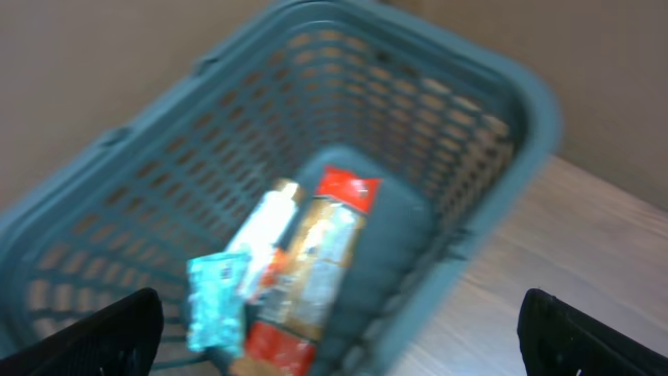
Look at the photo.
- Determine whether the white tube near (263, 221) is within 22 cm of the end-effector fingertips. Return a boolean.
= false
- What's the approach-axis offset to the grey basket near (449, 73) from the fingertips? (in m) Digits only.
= 0.260
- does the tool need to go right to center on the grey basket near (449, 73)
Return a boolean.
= true
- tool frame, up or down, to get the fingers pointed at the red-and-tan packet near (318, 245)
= down
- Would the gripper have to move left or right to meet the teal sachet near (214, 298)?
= left
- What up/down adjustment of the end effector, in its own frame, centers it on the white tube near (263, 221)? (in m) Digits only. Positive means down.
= +0.184
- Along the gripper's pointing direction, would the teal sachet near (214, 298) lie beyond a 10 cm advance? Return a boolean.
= true
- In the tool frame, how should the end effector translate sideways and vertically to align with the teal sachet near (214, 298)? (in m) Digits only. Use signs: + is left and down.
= +0.153, +0.241
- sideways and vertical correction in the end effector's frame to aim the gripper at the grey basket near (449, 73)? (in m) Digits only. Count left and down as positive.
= -0.106, -0.030
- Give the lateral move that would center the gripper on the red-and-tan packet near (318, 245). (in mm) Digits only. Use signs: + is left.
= +23
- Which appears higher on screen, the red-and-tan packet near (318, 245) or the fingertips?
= the red-and-tan packet near (318, 245)
